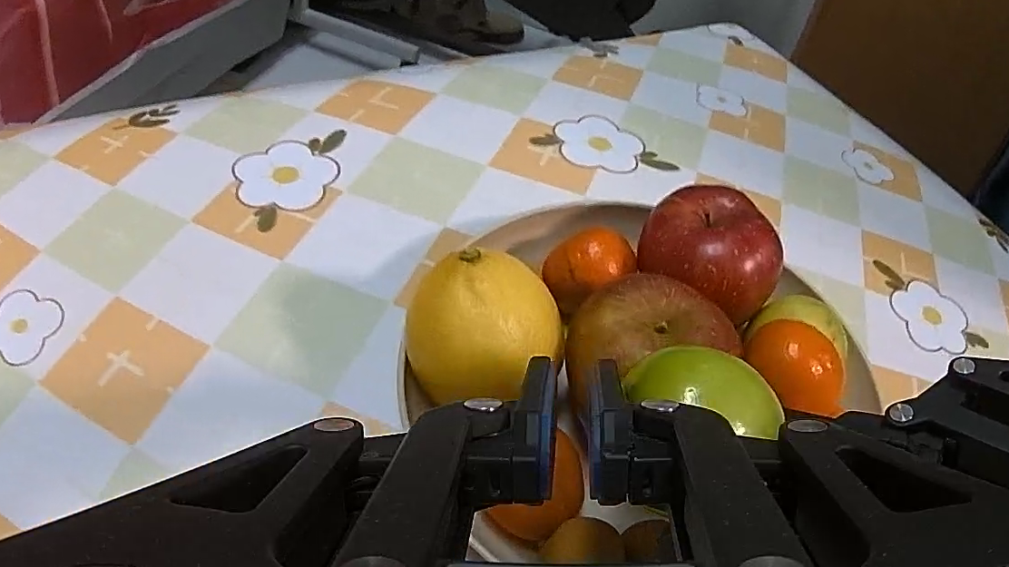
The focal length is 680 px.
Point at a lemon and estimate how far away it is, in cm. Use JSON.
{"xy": [482, 315], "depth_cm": 21.0}
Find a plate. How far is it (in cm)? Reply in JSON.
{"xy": [527, 237], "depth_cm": 29.0}
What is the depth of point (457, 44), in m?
1.34
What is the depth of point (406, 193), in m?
0.33
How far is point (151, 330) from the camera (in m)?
0.23
